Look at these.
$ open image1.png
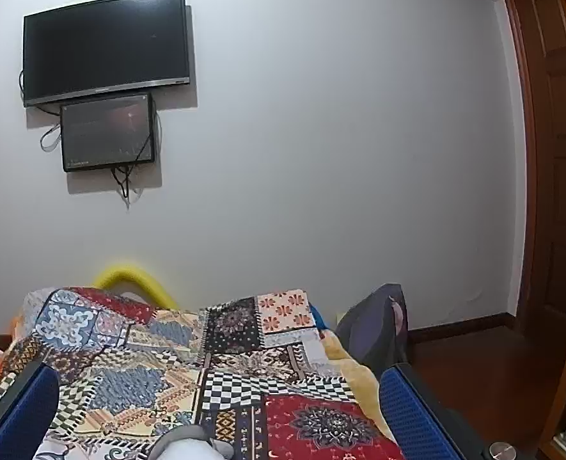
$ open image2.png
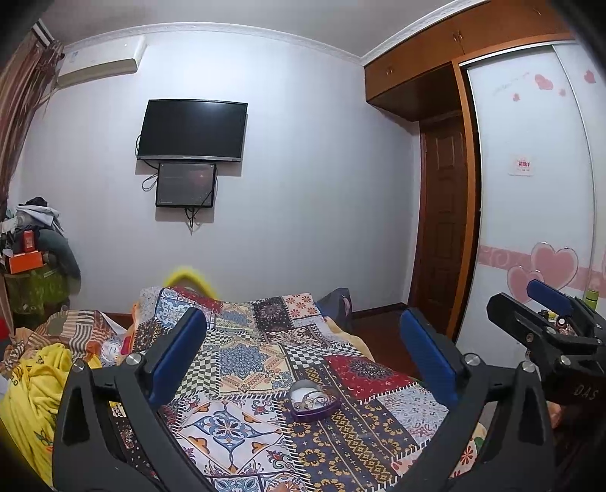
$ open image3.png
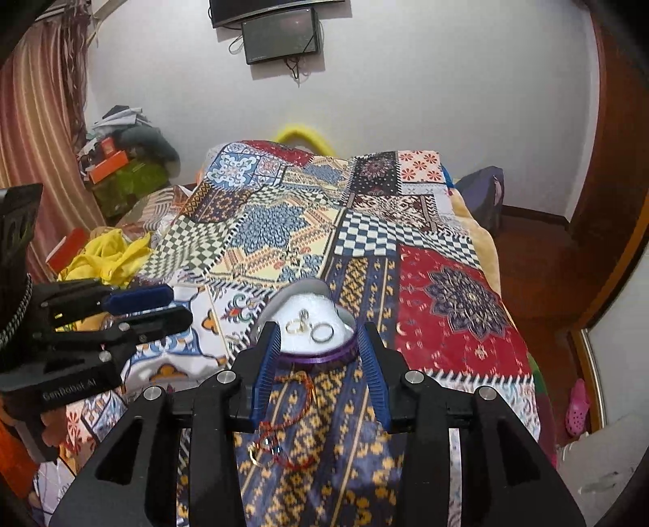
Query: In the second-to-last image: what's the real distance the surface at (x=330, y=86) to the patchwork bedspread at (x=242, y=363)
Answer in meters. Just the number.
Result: 2.1
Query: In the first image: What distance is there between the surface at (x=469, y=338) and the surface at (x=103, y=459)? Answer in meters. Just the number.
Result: 2.0
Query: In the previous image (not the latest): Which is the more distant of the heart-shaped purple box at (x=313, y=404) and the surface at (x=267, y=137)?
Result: surface at (x=267, y=137)
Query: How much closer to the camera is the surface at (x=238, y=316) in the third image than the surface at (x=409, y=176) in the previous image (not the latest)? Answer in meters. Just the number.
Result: 1.8
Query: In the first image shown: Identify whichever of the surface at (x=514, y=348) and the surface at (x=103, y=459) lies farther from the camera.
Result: surface at (x=514, y=348)
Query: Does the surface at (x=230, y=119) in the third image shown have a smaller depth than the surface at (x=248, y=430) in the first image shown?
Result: no
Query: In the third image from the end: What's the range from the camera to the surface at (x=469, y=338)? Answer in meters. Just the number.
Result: 2.0
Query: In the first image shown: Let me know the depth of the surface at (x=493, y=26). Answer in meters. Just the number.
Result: 1.8
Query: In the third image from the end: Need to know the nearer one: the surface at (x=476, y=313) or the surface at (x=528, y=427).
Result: surface at (x=528, y=427)
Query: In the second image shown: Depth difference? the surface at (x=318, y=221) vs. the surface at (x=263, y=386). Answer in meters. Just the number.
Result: 1.4
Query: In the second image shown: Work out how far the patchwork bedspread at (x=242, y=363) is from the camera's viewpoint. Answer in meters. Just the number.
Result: 0.5
